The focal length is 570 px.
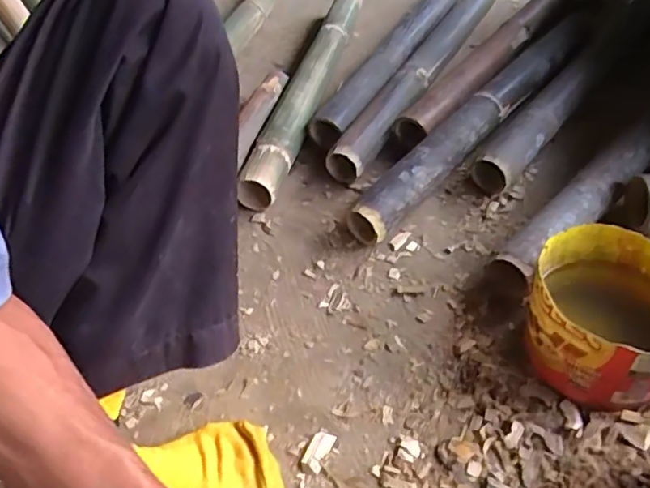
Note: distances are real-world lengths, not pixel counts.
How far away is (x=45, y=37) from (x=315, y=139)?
0.538m

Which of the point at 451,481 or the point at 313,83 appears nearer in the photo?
the point at 451,481

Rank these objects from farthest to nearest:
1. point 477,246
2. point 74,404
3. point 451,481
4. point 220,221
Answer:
1. point 477,246
2. point 451,481
3. point 220,221
4. point 74,404

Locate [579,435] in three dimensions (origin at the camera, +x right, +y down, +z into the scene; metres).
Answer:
(0.229, 0.172, 0.496)

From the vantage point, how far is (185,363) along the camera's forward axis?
46.9 cm

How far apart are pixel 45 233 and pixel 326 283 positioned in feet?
1.197

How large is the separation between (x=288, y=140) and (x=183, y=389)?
1.251 ft

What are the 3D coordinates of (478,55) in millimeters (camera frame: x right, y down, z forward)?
(260, -318, 942)

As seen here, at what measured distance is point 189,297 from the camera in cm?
44.5

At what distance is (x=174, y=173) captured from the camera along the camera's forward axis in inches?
15.59

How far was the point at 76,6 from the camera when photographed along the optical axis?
33.8 centimetres

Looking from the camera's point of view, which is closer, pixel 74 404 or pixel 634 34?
pixel 74 404

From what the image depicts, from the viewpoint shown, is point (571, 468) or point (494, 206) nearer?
point (571, 468)

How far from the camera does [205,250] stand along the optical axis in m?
0.437

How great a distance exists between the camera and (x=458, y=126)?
76.9cm

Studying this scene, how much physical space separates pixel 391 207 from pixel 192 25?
37.3 cm

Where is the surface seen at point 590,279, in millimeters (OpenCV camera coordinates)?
(272, 36, 565)

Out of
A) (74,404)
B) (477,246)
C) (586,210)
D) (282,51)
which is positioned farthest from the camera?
(282,51)

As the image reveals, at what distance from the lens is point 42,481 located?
0.915 feet

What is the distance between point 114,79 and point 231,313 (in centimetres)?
20.5

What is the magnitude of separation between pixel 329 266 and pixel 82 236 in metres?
0.364

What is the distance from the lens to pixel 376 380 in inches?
22.63

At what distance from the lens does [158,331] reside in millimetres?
443
